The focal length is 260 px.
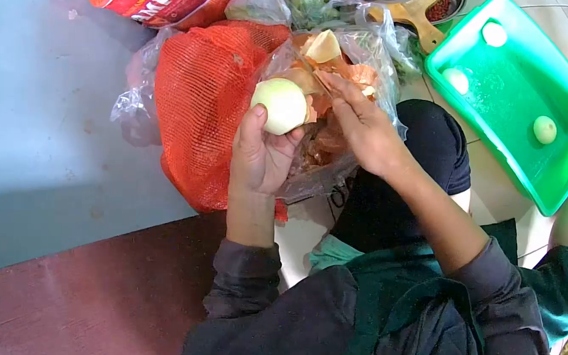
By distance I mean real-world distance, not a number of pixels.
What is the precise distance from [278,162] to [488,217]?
0.468 m

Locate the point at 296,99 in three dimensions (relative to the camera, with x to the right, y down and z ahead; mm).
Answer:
(13, -85, 274)

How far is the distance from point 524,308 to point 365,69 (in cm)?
35.5

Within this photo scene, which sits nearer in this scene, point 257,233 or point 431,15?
point 257,233

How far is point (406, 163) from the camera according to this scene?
252mm

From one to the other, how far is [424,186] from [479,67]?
43.0cm

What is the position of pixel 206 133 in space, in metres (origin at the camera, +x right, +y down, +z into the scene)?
(-0.113, -0.064, 0.362)

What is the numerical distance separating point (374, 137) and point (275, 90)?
0.115 m

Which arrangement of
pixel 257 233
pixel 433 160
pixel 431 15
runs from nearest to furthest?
pixel 257 233
pixel 433 160
pixel 431 15

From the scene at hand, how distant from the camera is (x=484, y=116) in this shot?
42.6 cm

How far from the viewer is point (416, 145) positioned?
0.390 metres

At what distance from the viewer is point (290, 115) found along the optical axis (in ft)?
0.899

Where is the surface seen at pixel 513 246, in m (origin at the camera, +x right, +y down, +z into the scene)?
(0.514, 0.144, 0.401)

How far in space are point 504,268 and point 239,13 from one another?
0.610 metres

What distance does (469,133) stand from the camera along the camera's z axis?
1.453 ft

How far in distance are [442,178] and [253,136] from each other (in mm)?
299

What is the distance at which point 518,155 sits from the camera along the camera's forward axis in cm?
39.5

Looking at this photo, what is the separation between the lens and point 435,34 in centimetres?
39.4

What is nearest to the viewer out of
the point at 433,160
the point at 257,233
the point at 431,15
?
the point at 257,233

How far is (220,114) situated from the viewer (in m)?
0.352

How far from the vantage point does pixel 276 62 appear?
1.266 feet
